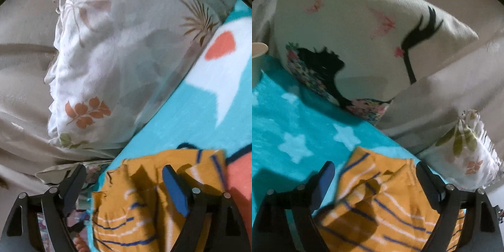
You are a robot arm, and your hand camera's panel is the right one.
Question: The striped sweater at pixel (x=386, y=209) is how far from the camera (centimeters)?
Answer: around 15.0cm

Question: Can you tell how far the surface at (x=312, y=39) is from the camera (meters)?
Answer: around 0.117m

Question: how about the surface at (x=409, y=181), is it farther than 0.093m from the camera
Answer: yes

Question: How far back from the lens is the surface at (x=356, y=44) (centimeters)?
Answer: around 12.1cm

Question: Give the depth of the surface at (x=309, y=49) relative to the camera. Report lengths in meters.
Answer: around 0.132m

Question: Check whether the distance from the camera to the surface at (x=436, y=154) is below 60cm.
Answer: yes

